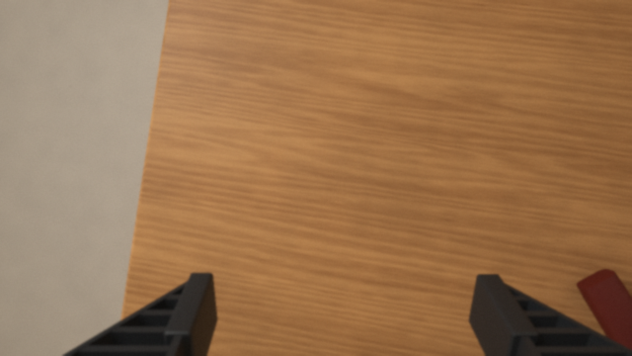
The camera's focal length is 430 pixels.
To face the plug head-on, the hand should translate 104 millimetres to the right and 24 millimetres down.
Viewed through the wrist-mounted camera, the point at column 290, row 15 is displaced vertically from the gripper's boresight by 77 millimetres up.
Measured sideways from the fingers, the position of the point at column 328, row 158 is 3 millimetres to the left.
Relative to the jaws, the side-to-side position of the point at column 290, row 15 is 19 millimetres to the left.
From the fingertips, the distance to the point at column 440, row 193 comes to 72 millimetres.
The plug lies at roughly 164 millimetres from the camera.
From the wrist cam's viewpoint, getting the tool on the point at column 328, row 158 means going up.
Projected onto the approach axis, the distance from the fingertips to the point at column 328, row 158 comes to 66 millimetres.
